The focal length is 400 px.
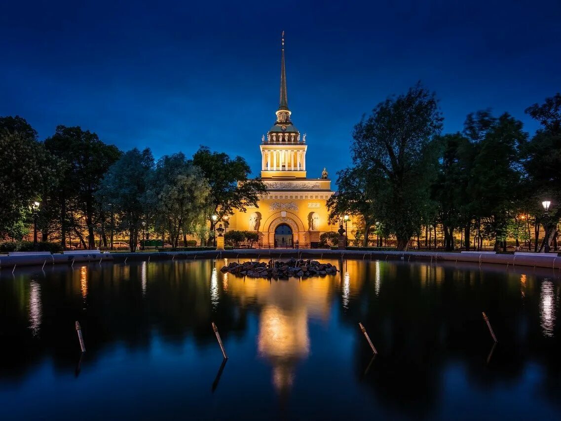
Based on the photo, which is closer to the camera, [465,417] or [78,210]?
[465,417]

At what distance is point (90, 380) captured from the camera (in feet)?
23.6

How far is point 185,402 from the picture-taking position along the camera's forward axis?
635 centimetres

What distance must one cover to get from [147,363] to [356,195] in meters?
35.7

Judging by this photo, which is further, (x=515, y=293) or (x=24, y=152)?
(x=24, y=152)

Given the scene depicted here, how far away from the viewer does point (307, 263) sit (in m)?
24.1

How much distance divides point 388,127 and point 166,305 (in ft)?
89.7

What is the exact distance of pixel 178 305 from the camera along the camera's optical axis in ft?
44.7

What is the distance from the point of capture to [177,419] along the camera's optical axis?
5.83 m

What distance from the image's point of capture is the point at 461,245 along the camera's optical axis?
56.1 meters

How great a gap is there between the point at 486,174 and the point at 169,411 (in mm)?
33998

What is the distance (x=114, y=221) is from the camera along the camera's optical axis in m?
41.4

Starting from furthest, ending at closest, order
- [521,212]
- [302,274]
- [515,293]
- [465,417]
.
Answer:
[521,212] → [302,274] → [515,293] → [465,417]

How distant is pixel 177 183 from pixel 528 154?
3024 centimetres

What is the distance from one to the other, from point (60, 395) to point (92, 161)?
4026 centimetres

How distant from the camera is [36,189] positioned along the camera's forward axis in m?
25.4

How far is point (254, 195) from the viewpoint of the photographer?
5335cm

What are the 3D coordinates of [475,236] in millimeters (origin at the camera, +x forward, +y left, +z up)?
(49958, -24603, -3301)

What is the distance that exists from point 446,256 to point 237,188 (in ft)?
89.9

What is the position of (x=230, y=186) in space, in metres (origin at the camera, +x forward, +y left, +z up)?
(49.28, 6.16, 2.93)

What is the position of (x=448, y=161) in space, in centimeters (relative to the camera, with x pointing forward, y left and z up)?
(4330, -1840, 539)

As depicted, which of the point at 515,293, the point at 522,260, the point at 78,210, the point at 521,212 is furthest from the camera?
the point at 78,210
